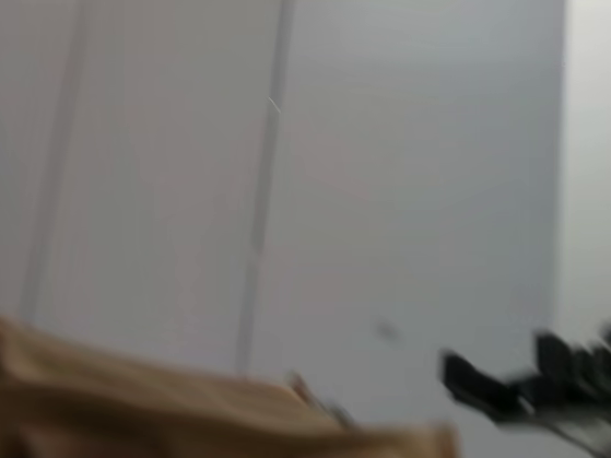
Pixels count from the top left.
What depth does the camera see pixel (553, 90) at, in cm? It's about 86.7 cm away.
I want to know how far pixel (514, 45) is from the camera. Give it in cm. The camera is 89.2 cm from pixel (514, 45).
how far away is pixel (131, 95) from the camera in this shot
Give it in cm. Somewhere near 69.9 cm.
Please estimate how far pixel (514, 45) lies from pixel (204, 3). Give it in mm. Approximately 406 mm.
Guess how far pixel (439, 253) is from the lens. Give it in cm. It's about 89.3 cm away.
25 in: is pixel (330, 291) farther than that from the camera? Yep.
